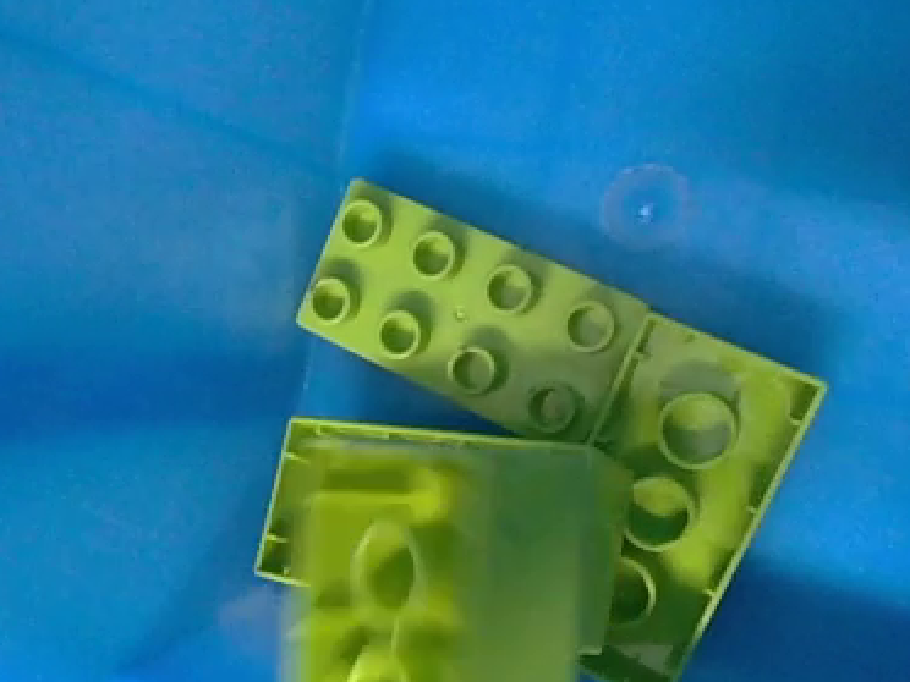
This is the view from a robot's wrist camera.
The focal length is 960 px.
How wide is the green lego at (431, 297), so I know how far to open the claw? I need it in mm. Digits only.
30
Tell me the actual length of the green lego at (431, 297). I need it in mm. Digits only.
63
